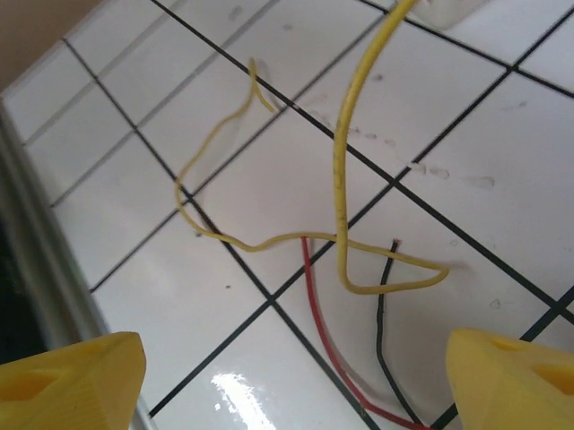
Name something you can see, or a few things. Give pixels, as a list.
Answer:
- yellow cable [341, 225]
- black cable [381, 323]
- red cable [323, 332]

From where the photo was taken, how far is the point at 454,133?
208 millimetres

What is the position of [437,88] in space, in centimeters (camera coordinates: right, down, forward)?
(9.5, -8.3, 22.3)

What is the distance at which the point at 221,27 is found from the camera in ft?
1.044

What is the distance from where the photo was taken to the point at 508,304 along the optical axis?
0.549 ft

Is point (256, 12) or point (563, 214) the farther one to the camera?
point (256, 12)

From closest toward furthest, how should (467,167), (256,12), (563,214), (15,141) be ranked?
(563,214) < (467,167) < (256,12) < (15,141)

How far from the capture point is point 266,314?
205mm

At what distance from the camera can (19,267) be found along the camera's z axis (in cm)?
28.1

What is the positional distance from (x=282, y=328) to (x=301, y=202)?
0.078 metres

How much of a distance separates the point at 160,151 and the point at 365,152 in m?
0.163

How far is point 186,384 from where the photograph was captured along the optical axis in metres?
0.205

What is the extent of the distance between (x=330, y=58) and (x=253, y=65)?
0.064 meters

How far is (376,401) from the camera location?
170 mm

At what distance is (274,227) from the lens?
224 millimetres

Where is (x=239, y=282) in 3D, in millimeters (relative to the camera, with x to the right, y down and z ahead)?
(-29, 39, 218)

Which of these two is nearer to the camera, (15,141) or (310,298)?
(310,298)

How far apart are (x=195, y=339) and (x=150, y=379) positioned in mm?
36
